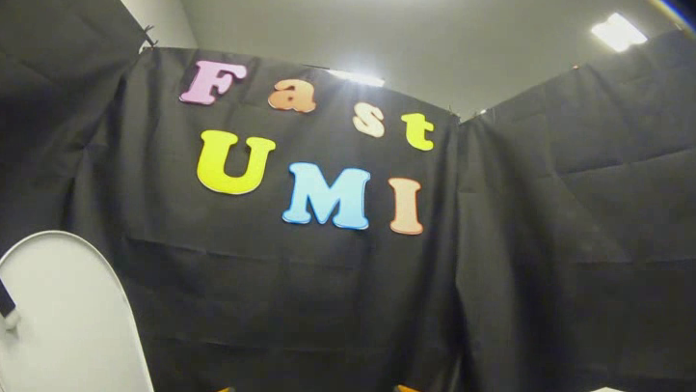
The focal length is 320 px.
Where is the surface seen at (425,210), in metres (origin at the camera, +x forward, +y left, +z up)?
(1.443, -0.360, -0.070)

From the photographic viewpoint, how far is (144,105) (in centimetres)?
112.2

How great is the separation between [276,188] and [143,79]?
2.954 feet

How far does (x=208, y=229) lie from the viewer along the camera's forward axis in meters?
1.067

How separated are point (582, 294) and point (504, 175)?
732mm

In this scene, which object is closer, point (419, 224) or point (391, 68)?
point (419, 224)

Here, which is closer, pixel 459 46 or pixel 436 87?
pixel 459 46

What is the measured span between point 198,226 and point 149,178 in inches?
11.66

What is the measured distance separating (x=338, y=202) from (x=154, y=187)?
740 mm

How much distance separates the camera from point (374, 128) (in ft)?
5.173

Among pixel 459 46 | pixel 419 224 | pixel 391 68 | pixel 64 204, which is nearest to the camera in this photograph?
pixel 64 204

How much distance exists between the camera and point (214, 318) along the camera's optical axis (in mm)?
939

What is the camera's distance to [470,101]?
2.325 meters

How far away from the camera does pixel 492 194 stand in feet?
4.519

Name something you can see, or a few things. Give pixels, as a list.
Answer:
- lid (68,353)

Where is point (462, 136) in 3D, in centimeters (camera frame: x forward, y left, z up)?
(174.3, -65.8, 41.8)

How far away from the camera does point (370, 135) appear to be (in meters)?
1.539

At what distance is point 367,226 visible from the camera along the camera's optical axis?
1.315 m
